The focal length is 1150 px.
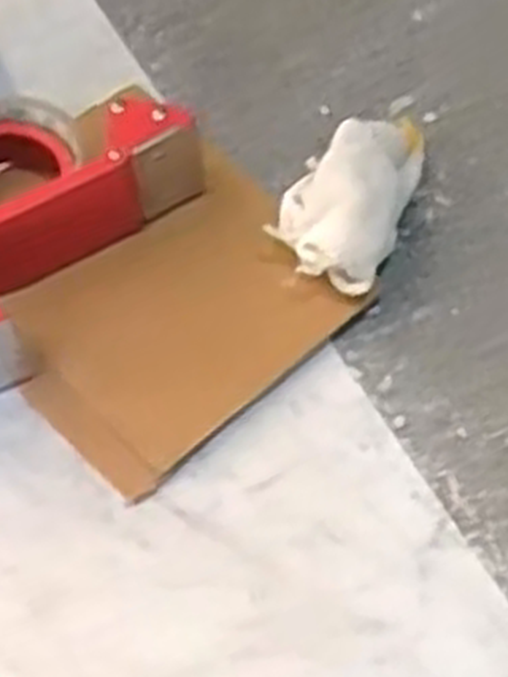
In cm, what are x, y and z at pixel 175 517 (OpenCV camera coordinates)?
(-3.5, 8.0, 52.3)

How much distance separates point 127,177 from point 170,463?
0.142 m

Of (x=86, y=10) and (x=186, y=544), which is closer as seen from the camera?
(x=186, y=544)

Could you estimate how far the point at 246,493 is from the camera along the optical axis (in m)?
0.526

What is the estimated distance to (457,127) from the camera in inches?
25.77

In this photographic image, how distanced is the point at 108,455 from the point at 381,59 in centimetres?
30.5

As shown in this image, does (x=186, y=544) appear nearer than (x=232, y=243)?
Yes

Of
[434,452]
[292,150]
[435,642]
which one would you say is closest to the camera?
[435,642]

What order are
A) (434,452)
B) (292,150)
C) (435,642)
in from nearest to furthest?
(435,642)
(434,452)
(292,150)

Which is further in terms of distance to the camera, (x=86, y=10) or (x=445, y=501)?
(x=86, y=10)

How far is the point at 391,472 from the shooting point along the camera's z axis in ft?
1.749

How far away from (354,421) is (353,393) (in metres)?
0.016

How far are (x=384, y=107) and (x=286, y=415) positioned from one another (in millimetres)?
214

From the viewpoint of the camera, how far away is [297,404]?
0.550 meters

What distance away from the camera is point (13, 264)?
568 mm

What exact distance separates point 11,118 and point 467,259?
247 millimetres

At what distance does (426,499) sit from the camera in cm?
52.8

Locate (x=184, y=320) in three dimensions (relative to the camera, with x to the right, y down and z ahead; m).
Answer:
(-0.034, -0.009, 0.568)

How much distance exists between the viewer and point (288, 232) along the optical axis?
1.849ft

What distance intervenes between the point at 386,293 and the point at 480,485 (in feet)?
0.363

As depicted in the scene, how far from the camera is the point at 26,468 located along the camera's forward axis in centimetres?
53.8

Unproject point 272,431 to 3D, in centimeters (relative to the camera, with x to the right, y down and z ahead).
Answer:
(0.8, 4.3, 54.4)

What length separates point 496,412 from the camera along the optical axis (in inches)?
22.01
